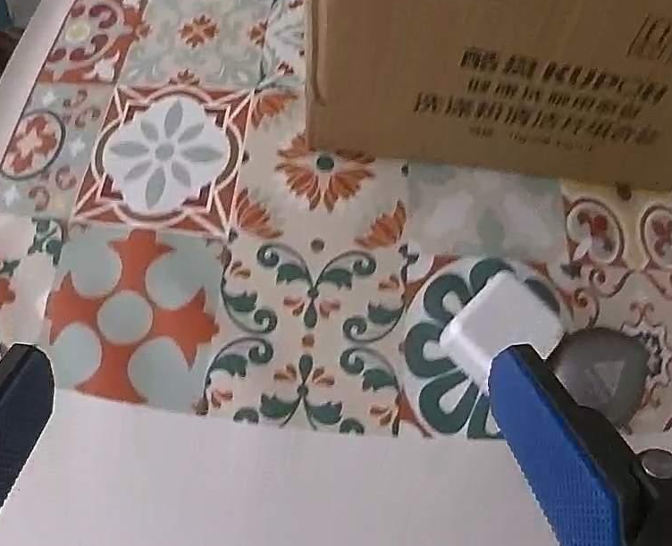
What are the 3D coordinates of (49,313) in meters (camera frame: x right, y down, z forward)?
(-0.147, 0.025, 0.258)

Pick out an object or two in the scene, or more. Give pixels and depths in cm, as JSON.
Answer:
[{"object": "charger", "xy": [501, 324], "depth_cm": 23.8}, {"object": "box", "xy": [535, 7], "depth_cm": 18.4}]

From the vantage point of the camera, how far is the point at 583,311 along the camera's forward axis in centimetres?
27.4

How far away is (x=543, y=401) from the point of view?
9.4 centimetres

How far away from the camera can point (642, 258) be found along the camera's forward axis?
28.6 centimetres

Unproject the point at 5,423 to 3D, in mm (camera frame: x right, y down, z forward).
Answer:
(-58, 29, 84)

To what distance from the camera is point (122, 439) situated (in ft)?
0.79

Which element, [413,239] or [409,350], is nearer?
[409,350]

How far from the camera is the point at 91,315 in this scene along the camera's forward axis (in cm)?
26.0

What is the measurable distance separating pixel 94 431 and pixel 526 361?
0.695 ft

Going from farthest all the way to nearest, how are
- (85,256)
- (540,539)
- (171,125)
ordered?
(171,125)
(85,256)
(540,539)

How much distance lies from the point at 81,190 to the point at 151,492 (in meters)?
0.17

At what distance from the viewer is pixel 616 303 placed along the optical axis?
0.28 metres

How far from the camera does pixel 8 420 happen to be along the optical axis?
0.279ft

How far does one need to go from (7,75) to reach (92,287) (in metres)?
0.18

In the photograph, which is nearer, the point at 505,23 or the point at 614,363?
the point at 505,23

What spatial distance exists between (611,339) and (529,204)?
0.09m

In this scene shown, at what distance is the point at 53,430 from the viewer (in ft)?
0.78
